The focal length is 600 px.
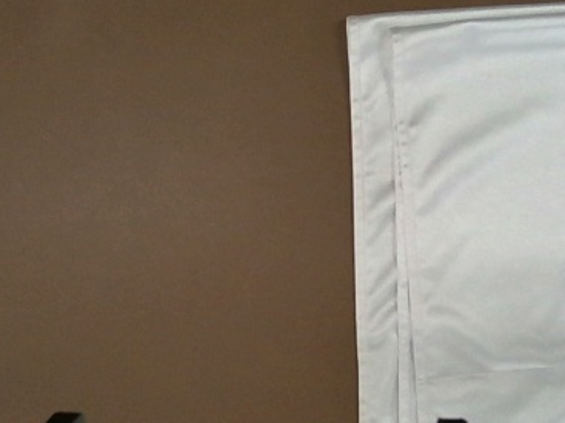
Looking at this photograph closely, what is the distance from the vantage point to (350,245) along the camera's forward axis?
0.604 m

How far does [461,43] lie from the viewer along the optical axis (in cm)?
59.8

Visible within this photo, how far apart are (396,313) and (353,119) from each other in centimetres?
20.1

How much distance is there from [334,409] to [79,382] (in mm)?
264

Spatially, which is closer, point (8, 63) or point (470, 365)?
point (470, 365)

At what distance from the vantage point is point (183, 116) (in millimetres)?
618

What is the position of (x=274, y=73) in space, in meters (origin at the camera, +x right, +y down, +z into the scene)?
(-0.008, -0.141, 0.613)

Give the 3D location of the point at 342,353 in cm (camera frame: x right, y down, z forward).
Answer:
(6.1, 14.4, 60.1)

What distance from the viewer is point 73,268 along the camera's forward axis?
2.034ft

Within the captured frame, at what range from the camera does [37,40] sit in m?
0.629

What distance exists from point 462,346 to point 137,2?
1.592ft

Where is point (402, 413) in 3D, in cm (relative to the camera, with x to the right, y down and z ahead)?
(12.1, 20.3, 59.4)

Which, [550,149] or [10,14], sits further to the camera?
[10,14]

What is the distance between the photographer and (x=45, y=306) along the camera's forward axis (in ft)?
2.035

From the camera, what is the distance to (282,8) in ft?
2.015

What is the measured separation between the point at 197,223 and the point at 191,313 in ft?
0.300

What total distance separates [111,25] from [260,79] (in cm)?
16.6

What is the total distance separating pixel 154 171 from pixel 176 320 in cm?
15.5

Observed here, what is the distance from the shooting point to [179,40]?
2.035 ft

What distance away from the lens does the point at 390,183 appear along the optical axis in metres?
0.601
